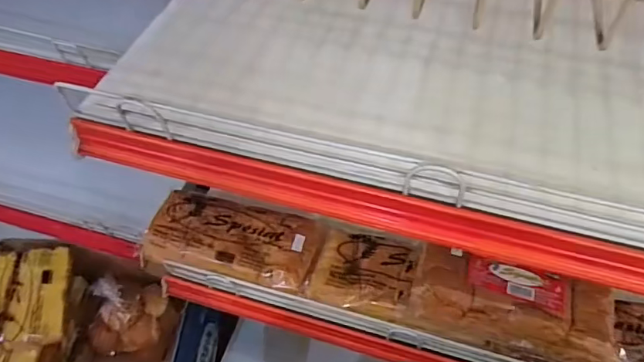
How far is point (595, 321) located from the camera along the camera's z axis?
20.29 inches

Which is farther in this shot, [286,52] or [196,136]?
[286,52]

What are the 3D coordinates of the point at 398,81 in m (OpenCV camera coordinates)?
(0.071, -0.092, 0.453)

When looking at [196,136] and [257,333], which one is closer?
[196,136]

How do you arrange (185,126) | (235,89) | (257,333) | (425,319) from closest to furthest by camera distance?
(185,126) → (235,89) → (425,319) → (257,333)

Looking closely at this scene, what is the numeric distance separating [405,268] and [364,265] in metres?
0.052

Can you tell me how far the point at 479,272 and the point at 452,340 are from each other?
9.5 cm

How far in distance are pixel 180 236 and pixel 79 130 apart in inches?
9.87

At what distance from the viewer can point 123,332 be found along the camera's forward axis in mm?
929

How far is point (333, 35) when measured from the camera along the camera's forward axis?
1.645ft

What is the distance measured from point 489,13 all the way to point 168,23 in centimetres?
34.0

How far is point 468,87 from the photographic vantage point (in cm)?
45.3

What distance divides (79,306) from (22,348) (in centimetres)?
13.4

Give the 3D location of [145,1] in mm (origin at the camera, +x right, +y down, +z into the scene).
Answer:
(-308, -316, 859)

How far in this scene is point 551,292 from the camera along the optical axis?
527 millimetres

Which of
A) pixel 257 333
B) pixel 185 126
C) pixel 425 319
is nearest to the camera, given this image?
pixel 185 126

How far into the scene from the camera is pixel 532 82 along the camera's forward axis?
45.9 centimetres

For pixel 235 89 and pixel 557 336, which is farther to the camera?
pixel 557 336

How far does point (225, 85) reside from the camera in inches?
17.53

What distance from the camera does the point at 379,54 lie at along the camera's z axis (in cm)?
47.5

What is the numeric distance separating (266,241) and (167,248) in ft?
0.424

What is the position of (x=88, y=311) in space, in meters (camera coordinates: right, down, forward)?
(-0.445, 0.248, 0.964)

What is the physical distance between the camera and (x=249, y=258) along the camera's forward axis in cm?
62.6
